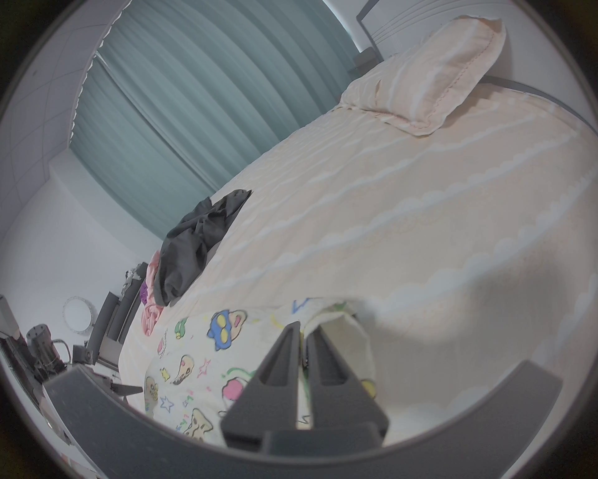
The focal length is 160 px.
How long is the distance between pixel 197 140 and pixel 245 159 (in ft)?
1.644

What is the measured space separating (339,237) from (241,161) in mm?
1505

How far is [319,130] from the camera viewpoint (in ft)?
1.800

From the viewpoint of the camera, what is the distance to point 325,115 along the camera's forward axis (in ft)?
2.386

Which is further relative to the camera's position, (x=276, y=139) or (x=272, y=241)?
(x=276, y=139)

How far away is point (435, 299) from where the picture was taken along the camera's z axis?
3.17 inches

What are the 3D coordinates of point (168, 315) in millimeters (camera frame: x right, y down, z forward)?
(-339, 196, 323)

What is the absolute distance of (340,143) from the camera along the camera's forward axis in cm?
33.0

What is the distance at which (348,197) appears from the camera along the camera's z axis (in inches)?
7.66

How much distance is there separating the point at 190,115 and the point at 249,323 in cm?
172.1

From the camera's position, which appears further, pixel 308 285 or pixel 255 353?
pixel 308 285

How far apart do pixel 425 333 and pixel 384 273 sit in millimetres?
52

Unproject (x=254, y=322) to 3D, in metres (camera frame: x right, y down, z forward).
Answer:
(-0.032, 0.061, 0.109)

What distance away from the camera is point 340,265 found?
5.60 inches

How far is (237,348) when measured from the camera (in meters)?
0.106

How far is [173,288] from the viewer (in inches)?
12.66

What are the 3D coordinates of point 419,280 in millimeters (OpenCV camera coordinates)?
(84, 28, 94)

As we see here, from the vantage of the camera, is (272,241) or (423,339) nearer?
(423,339)

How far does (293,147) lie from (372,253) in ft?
2.049

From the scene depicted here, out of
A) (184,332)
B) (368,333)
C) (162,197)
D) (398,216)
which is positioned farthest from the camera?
(162,197)

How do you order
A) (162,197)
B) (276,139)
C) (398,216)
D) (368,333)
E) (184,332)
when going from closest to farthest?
(368,333) → (398,216) → (184,332) → (276,139) → (162,197)

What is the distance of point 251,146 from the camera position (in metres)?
1.264

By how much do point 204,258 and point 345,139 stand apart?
43.9 centimetres
